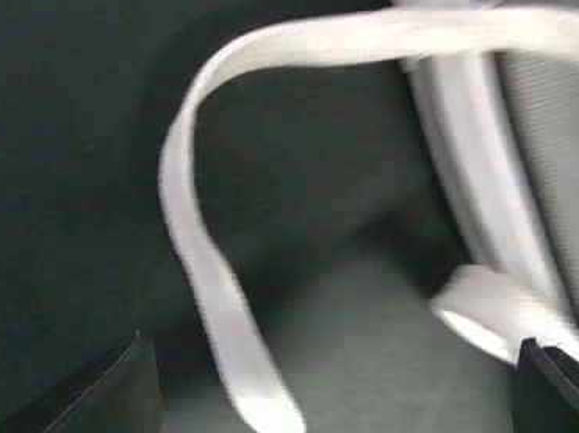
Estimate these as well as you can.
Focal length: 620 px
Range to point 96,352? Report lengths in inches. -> Point 96,352 sits about 4.7 in away.
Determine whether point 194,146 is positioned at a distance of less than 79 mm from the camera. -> no
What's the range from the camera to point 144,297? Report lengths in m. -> Estimated at 0.121 m.
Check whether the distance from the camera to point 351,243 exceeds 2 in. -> yes
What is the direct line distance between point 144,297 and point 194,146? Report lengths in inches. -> Approximately 1.2 in.
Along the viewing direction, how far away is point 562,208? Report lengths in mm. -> It's about 110 mm away.
